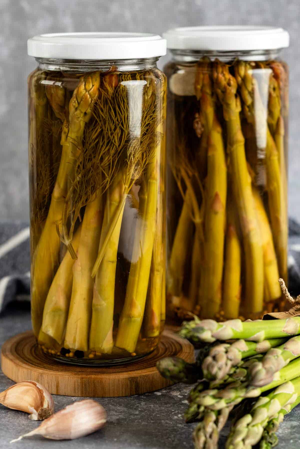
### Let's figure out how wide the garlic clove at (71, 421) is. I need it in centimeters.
1.8 cm

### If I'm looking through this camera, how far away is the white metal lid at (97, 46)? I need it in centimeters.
About 59.3 cm.

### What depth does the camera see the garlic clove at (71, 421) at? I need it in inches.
Close to 22.5 in.

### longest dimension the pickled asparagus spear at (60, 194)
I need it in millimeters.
My estimate is 152 mm.

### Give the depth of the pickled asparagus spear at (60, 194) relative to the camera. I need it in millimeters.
The pickled asparagus spear at (60, 194) sits about 616 mm away.

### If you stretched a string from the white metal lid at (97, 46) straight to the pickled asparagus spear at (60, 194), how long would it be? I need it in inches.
About 3.4 in, straight-line.

